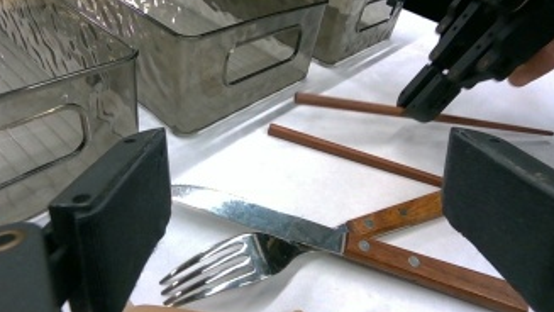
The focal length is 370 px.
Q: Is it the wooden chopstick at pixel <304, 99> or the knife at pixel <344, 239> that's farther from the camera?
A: It's the wooden chopstick.
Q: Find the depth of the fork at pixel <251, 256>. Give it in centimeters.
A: Close to 17.5 centimeters.
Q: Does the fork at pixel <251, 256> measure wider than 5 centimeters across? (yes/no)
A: no
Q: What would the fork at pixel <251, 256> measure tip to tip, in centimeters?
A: My estimate is 6.6 centimeters.
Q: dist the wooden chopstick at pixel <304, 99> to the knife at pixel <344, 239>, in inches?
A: Estimated: 5.3 inches.
